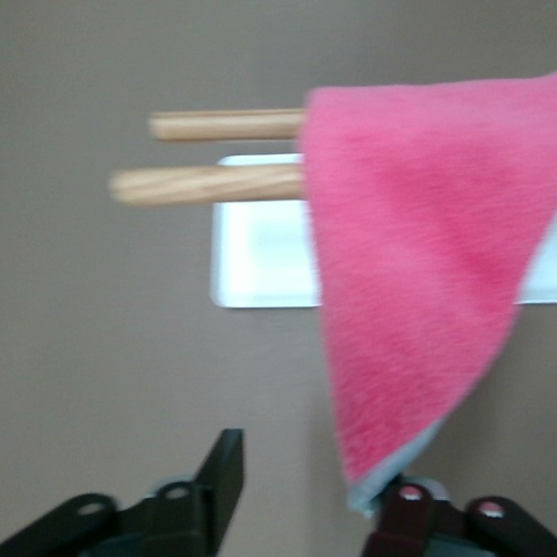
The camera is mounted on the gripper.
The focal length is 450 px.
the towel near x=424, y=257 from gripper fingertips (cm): 8.3
